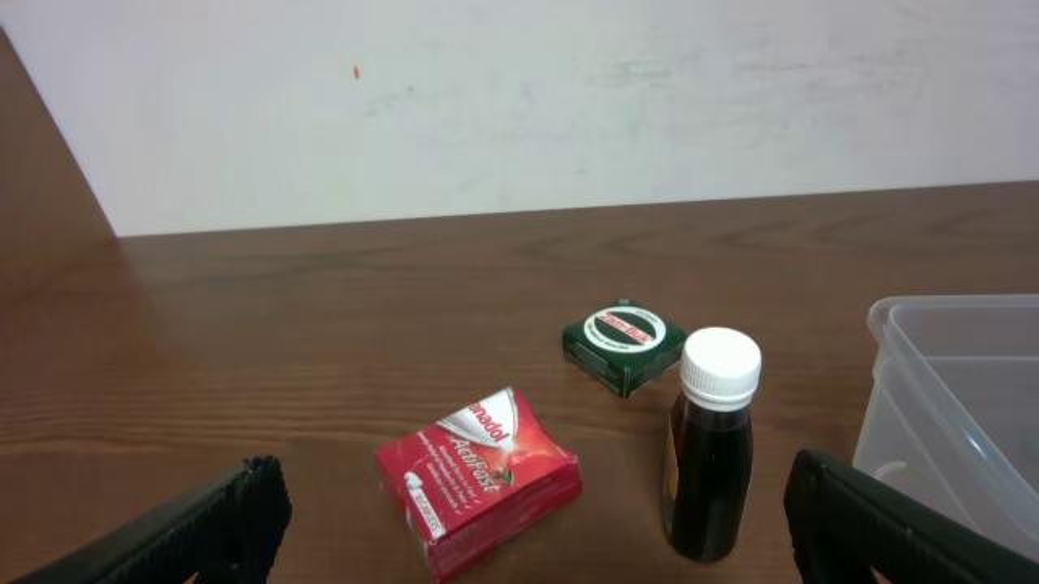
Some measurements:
> which one is shorter in length in real life, the green box at [622, 343] or the white ribbed cap at [719, 354]?
Options: the green box | the white ribbed cap
the white ribbed cap
> Looking at this image, is the small dark bottle placed to the right or the left of the container at [950, 427]?
Options: left | right
left
> Across the image, toward the red box at [478, 472], which way does the white ribbed cap at [719, 354] need to go? Left or right?
Options: left | right
left
> From the camera's view, to reach the container at [950, 427], which way must the green box at [622, 343] travel horizontally?
Options: right | left
right
> Which way, up or down in the image, would the white ribbed cap at [719, 354] have to slide to end up at the small dark bottle?
Options: down | up
down
> Direction in the image for moving the green box at [622, 343] to the red box at [478, 472]? Answer up or down.
Options: down | up
down
